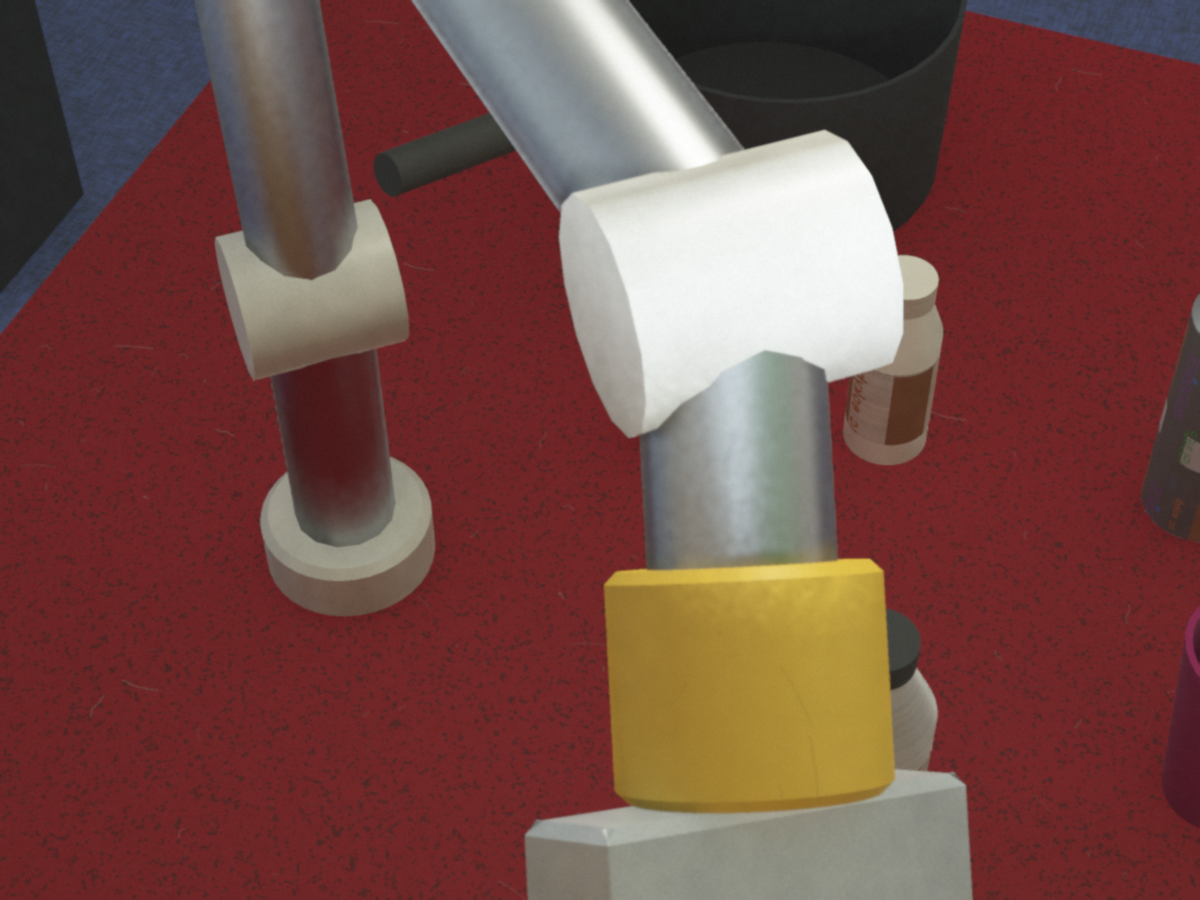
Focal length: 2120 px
Prompt: From the camera, how far is the bottle at pixel x=903, y=385? Tell me briefly.
Response: About 1021 mm from the camera.

Prompt: Measure the spot at x=230, y=324 to the bottle at pixel x=903, y=385, straight line. Tell me briefly.
Response: My estimate is 364 mm.

Prompt: How far does the camera sit from the spot at x=376, y=509? Tell me briefly.
Response: I'd say 978 mm.

Prompt: Report the depth value at the spot at x=332, y=563. Tell me briefly.
Response: 981 mm or so.

Prompt: Between the spot at x=306, y=566 and the spot at x=662, y=306, which is nearer the lens? Tell me briefly.
Response: The spot at x=662, y=306 is closer.

